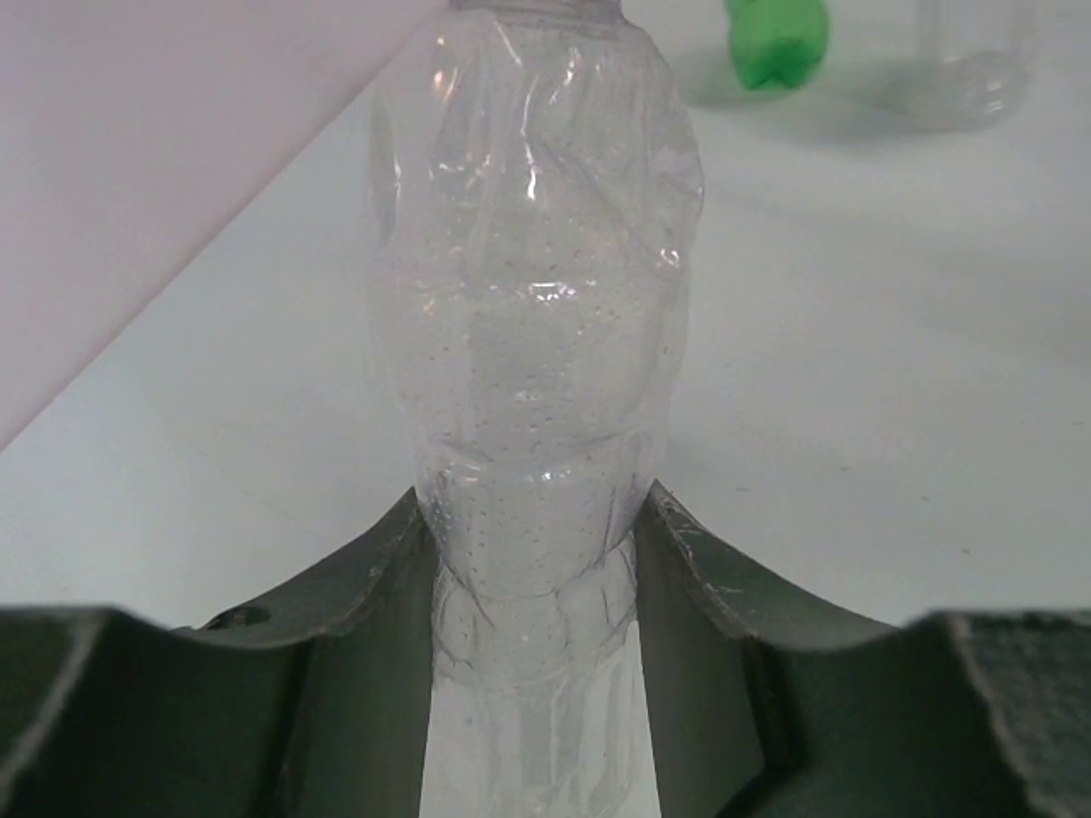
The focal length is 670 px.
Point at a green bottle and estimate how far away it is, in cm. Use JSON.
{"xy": [776, 41], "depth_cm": 40.2}
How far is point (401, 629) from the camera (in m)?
0.10
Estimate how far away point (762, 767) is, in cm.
6.4
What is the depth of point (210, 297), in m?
0.56
